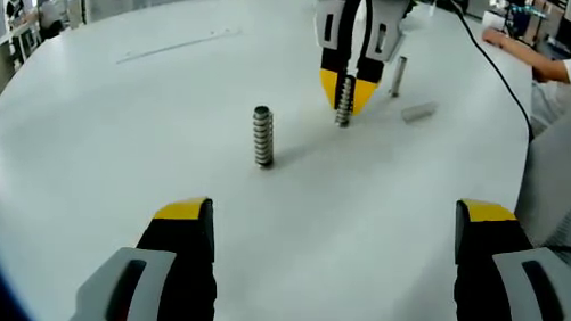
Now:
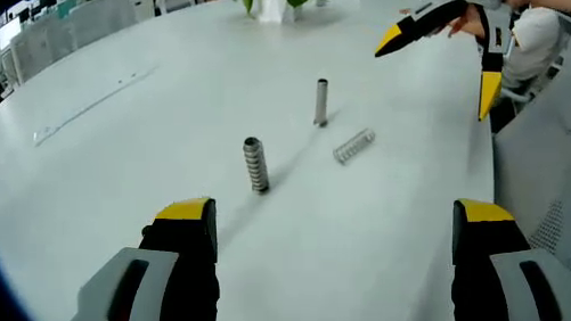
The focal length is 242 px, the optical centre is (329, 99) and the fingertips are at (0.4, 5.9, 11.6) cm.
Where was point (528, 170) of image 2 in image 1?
[552, 168]
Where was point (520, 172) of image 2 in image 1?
[545, 170]
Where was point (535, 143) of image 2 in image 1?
[560, 147]
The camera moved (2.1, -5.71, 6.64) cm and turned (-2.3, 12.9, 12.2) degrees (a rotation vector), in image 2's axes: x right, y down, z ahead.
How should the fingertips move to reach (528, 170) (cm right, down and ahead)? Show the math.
Match in image 1: (552, 168)
Lens distortion: too large to triangulate
Depth: about 18.8 cm
Right of the camera: about 21.7 cm
Down from the camera: about 7.7 cm
Offset = (right, down, depth) - fingertips = (21.7, 7.7, 18.8) - (0.4, 5.9, 11.6) = (21.3, 1.8, 7.2) cm
Would closing now pinch that exact spot? no
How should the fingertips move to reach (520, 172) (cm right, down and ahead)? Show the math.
Match in image 1: (545, 170)
Lens distortion: too large to triangulate
Depth: about 19.8 cm
Right of the camera: about 21.3 cm
Down from the camera: about 8.1 cm
Offset = (right, down, depth) - fingertips = (21.3, 8.1, 19.8) - (0.4, 5.9, 11.6) = (20.9, 2.2, 8.2) cm
Would closing now pinch that exact spot? no
